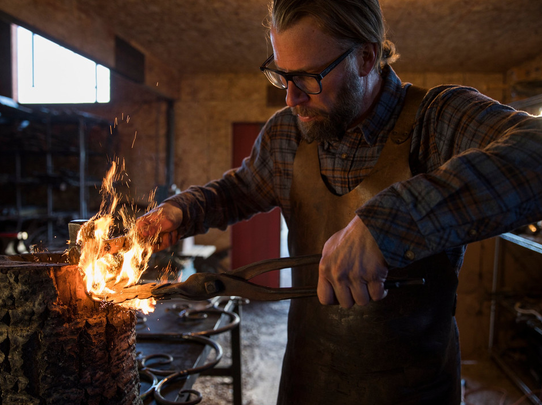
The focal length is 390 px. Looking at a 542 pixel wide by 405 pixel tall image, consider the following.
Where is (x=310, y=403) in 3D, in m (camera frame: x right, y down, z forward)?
(0.14, 0.73, 1.40)

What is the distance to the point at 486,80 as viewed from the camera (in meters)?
5.57

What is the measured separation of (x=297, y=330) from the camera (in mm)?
1495

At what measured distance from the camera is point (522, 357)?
14.1 feet

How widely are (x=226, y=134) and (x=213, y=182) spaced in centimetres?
442

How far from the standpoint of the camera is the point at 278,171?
1.66m

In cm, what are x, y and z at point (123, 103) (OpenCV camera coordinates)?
(-233, -156, 629)

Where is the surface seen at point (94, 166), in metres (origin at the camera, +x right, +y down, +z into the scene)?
(-3.16, -0.64, 7.11)

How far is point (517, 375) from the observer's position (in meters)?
4.02

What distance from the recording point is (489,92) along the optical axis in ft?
18.2

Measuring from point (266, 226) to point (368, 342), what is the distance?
5064 mm

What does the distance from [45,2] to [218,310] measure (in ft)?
8.81

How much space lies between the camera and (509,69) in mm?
5400

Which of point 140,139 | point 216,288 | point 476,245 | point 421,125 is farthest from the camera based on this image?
point 140,139

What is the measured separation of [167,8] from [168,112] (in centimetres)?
254

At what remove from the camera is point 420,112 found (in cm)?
127

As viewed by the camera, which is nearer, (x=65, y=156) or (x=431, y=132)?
(x=431, y=132)

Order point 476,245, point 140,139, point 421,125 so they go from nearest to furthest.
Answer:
point 421,125
point 476,245
point 140,139

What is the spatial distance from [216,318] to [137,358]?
0.60 meters

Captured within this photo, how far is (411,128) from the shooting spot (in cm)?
127

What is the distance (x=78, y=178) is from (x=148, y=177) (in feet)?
3.55

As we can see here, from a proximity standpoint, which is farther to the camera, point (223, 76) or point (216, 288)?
point (223, 76)

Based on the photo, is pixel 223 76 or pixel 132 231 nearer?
pixel 132 231
